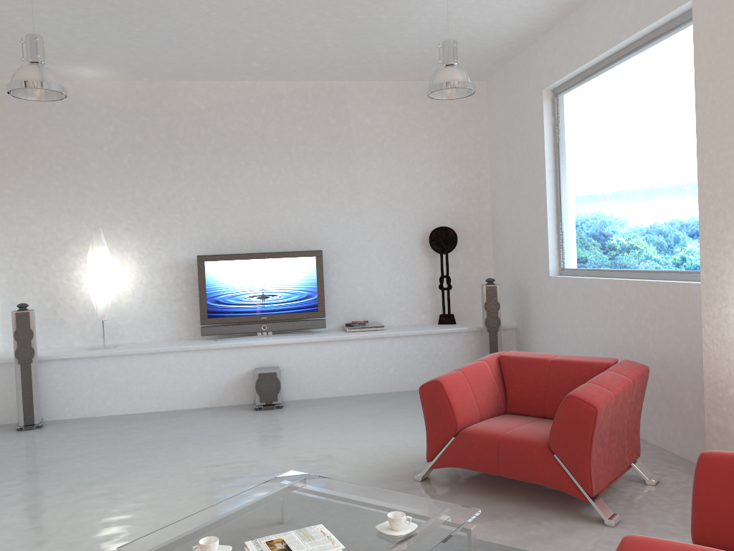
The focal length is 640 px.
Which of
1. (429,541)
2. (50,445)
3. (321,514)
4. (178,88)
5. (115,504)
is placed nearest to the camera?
(429,541)

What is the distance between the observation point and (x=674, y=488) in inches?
150

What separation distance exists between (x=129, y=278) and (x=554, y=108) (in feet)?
15.7

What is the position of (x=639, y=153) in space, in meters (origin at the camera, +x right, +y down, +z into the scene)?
(2.09, -0.94, 4.88)

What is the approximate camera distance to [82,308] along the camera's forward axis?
271 inches

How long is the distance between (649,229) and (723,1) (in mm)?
1746

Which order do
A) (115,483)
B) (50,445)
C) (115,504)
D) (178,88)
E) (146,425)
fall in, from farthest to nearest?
(178,88)
(146,425)
(50,445)
(115,483)
(115,504)

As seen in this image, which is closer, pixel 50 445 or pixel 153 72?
pixel 50 445

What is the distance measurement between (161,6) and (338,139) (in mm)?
2723

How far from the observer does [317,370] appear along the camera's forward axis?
22.1 ft

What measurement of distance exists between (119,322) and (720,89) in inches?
236

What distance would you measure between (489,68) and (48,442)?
5.78 meters

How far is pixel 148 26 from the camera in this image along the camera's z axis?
5.39 meters

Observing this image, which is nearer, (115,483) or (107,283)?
(115,483)

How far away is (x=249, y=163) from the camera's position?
23.5ft

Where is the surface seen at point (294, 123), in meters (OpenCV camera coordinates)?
(-0.83, -1.73, 7.23)

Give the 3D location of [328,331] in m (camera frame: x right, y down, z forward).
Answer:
(-0.43, 0.63, 7.14)

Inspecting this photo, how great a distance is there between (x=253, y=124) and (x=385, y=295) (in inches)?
96.7

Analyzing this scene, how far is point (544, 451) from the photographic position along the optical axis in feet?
11.6

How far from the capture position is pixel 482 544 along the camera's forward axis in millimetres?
3180

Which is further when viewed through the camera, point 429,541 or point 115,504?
point 115,504

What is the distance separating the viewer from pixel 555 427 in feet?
11.4

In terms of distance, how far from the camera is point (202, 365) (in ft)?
21.4
